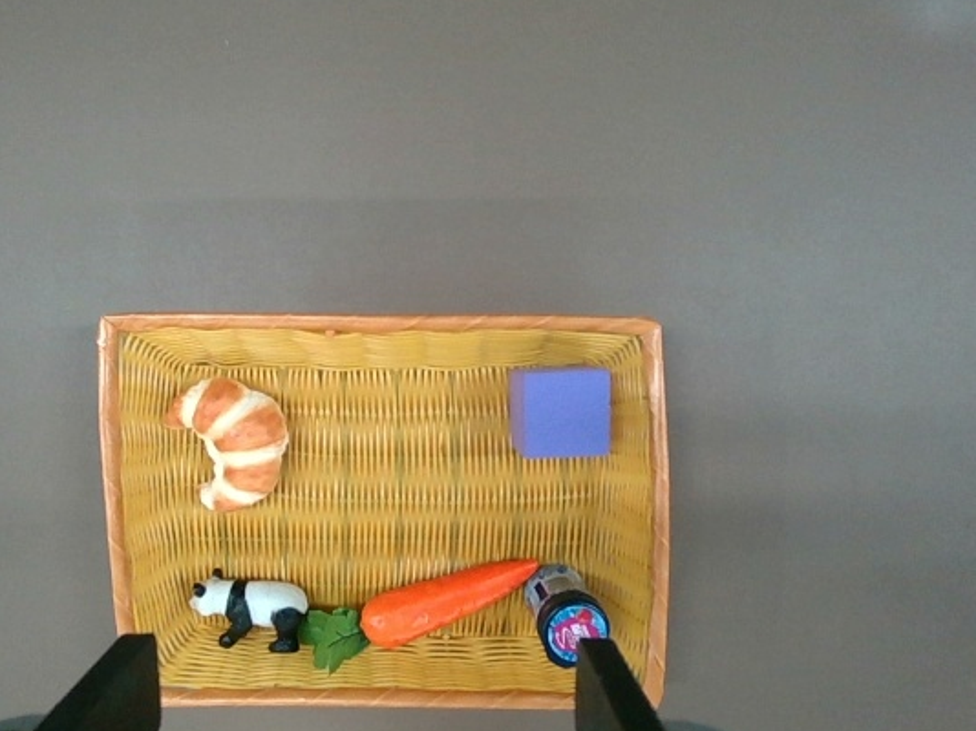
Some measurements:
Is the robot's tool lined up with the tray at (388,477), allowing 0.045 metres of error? Yes
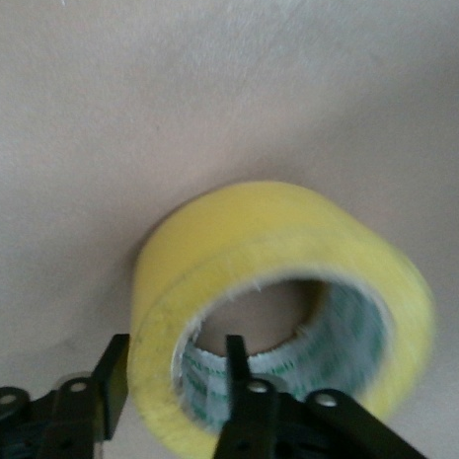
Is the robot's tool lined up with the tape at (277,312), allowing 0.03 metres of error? No
